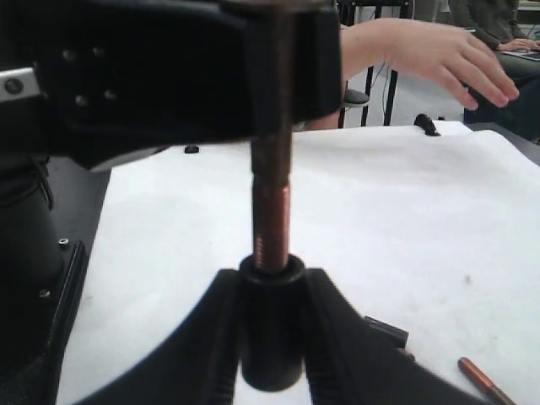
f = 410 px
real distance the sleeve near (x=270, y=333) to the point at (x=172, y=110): 0.061 m
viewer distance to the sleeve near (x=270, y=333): 0.106 m
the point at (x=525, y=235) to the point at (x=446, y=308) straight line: 0.164 m
